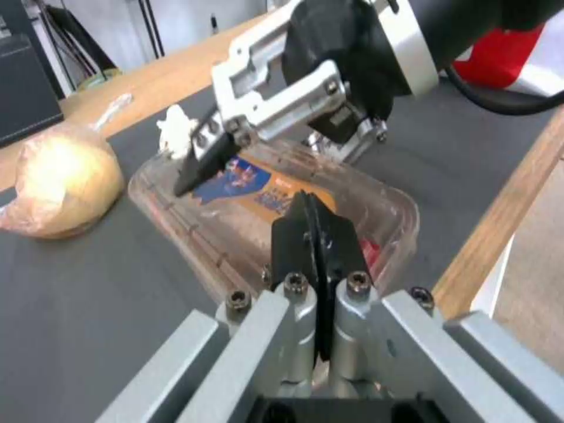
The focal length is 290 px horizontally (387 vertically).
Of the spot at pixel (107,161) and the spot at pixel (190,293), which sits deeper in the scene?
the spot at pixel (107,161)
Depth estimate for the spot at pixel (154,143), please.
approx. 34.8 centimeters
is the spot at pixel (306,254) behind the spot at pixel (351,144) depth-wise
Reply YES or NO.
NO
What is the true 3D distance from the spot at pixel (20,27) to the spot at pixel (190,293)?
approx. 70.2 centimeters
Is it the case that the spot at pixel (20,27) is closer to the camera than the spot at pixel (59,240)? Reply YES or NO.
NO
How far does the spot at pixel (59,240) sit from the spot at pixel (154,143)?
approx. 13.4 centimeters
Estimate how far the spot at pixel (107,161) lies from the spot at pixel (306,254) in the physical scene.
approx. 24.5 centimeters
